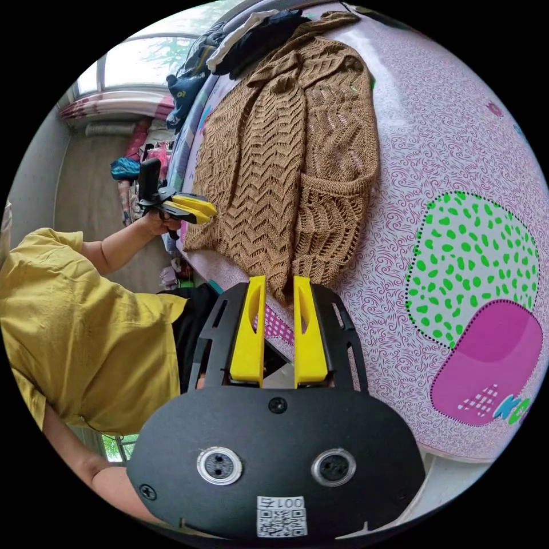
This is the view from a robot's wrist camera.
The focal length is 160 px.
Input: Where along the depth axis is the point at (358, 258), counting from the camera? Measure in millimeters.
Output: 152
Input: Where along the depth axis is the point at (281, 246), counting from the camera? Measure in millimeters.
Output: 206
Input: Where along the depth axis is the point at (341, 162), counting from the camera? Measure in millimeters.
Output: 138
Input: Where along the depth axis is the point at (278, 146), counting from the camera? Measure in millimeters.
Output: 189
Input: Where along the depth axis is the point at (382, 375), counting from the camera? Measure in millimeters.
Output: 139
